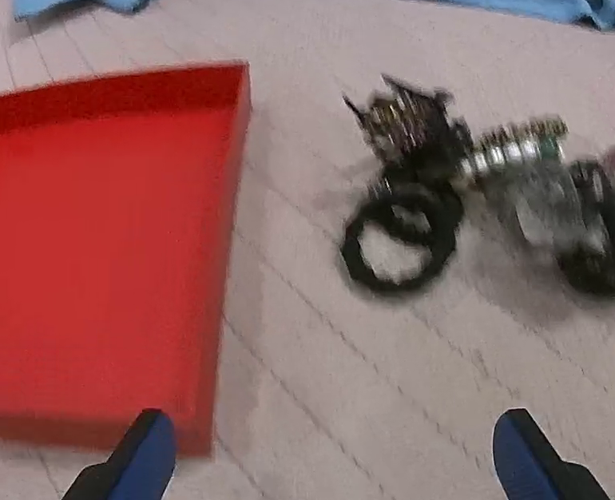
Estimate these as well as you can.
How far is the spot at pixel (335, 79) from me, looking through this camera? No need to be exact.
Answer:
About 34 cm from the camera.
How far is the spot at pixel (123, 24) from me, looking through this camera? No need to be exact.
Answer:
About 44 cm from the camera.
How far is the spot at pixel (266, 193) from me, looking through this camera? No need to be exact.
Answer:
About 26 cm from the camera.
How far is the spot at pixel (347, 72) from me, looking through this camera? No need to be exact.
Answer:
About 35 cm from the camera.
